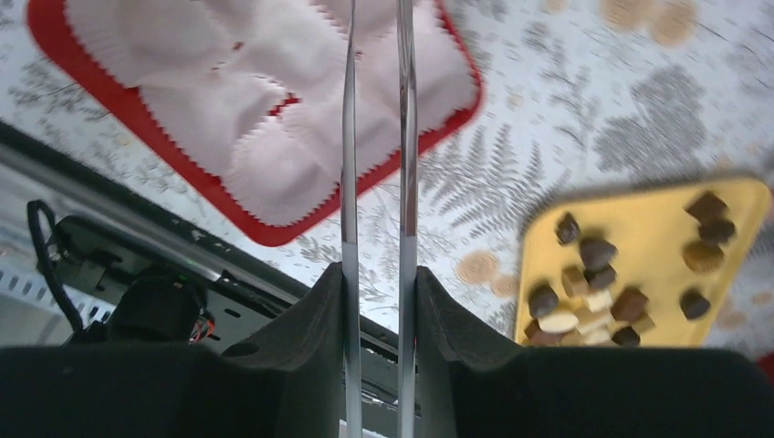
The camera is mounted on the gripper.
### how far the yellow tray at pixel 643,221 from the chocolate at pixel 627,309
roughly 10 centimetres

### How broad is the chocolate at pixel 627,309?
I'd put it at 4 centimetres.

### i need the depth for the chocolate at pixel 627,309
I'd say 40 centimetres.

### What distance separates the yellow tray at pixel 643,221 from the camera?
The camera is 36 centimetres from the yellow tray at pixel 643,221.

